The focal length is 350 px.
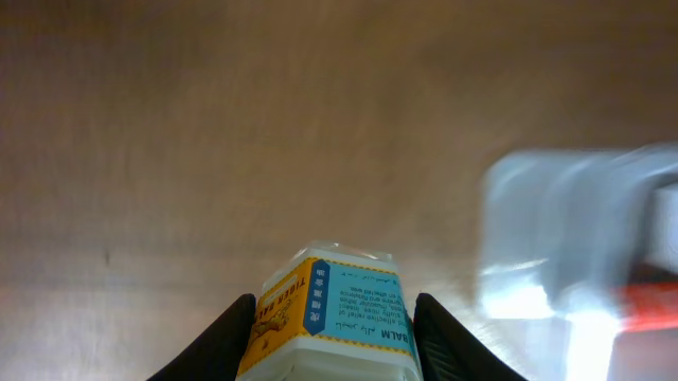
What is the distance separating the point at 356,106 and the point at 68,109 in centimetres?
16.6

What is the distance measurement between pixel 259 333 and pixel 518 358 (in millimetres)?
242

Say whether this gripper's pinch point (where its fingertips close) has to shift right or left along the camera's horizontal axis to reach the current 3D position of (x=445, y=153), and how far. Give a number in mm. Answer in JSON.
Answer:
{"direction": "right", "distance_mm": 68}

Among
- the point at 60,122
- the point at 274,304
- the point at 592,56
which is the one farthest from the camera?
the point at 592,56

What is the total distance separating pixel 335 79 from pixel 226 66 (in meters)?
0.064

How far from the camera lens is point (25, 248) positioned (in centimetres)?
20.4

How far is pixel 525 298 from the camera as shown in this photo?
24.0 cm

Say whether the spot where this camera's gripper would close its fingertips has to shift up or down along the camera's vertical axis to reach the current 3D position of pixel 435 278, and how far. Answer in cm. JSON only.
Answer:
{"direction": "down", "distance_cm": 2.5}

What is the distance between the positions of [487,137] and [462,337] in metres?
0.178

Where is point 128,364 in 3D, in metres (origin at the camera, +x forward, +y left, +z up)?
(0.221, 0.137, -0.112)

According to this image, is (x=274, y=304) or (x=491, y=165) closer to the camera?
(x=274, y=304)

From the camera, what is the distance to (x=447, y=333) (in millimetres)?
70

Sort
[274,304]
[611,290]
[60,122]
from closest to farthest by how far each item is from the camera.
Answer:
1. [274,304]
2. [60,122]
3. [611,290]

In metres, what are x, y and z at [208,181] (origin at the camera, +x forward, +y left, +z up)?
(0.208, 0.080, 0.006)

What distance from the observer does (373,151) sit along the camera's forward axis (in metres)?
0.214

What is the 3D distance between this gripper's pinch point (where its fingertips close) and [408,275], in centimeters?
14.4

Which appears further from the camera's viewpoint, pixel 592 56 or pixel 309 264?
pixel 592 56

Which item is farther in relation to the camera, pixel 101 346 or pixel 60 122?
pixel 101 346

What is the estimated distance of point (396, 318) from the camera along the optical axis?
76mm

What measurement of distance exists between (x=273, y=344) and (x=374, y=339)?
0.021 m

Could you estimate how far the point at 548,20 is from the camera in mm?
210

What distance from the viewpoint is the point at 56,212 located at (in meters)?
0.203

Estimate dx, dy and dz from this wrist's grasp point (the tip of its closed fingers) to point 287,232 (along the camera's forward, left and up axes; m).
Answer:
(0.122, 0.032, 0.008)

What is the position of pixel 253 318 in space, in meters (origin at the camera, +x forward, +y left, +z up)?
(0.087, 0.022, -0.032)

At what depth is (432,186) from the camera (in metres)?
0.221

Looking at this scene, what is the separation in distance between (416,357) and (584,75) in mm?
229

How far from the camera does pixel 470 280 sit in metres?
0.234
